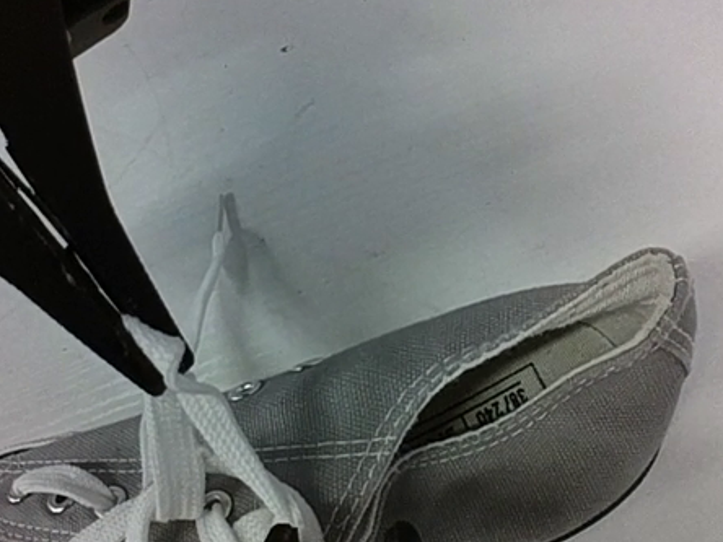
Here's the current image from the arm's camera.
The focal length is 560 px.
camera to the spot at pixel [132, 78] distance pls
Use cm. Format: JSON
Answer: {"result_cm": 24.2}
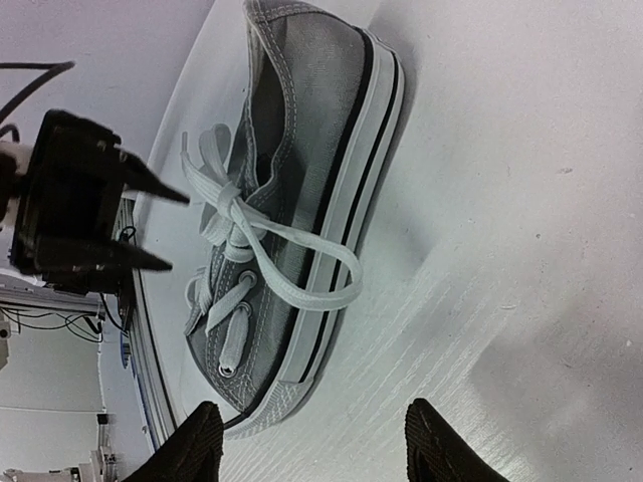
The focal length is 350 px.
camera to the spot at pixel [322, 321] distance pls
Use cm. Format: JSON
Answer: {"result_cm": 15.8}
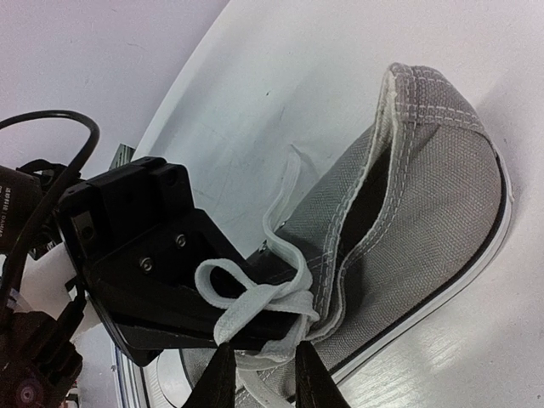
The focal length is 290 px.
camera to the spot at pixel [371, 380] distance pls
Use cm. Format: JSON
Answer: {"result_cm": 12.0}
